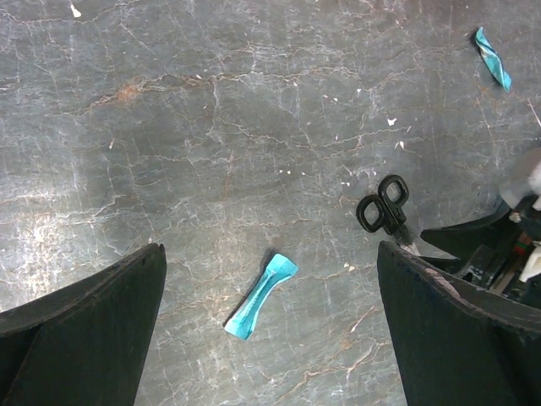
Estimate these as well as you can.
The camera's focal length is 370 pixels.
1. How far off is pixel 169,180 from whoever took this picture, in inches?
I'd say 10.5 in.
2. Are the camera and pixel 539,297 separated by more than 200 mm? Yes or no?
yes
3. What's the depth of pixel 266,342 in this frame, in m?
Estimated at 0.310 m.
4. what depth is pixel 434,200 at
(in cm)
Somewhere near 37.5 cm.
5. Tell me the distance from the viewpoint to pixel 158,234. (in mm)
That's 267 mm.
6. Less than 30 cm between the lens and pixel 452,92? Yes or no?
no
